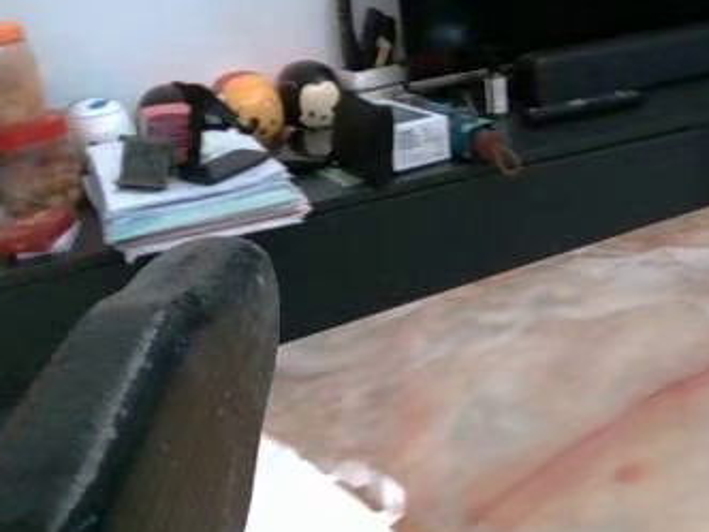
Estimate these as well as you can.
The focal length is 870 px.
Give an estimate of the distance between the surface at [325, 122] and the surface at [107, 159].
My estimate is 0.318 m.
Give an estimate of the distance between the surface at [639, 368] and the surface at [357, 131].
My estimate is 0.773 m.
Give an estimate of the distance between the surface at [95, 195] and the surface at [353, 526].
My estimate is 0.877 m.
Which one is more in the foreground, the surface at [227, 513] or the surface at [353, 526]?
The surface at [227, 513], by the look of it.
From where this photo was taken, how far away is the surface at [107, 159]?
The depth is 1.102 m.
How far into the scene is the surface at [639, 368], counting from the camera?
Looks like 0.350 m.
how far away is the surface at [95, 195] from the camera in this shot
Depth: 1.071 m.
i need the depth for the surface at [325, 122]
Maybe 1.274 m.
